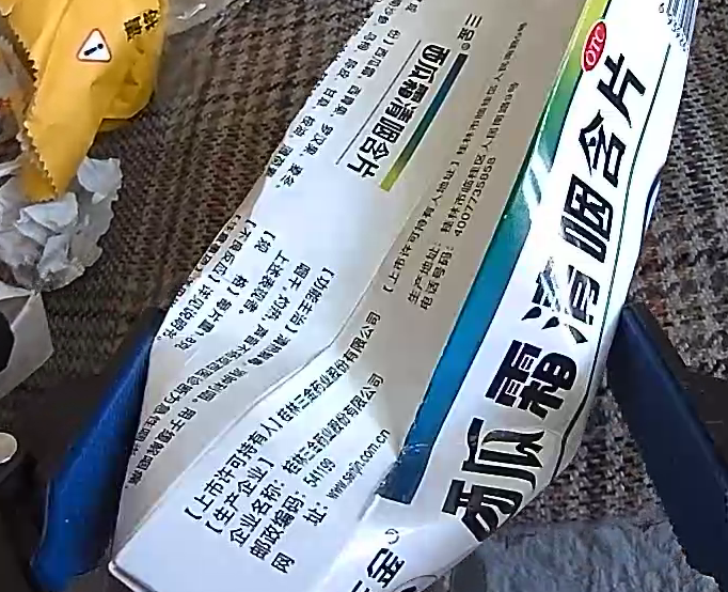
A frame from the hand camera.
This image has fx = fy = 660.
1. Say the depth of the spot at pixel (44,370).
19.7 centimeters
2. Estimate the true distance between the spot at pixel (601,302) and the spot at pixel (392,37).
6.6 centimeters
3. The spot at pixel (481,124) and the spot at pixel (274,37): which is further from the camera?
The spot at pixel (274,37)
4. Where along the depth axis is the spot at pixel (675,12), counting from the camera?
12.0 centimeters
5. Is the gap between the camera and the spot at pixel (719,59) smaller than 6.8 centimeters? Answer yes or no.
No
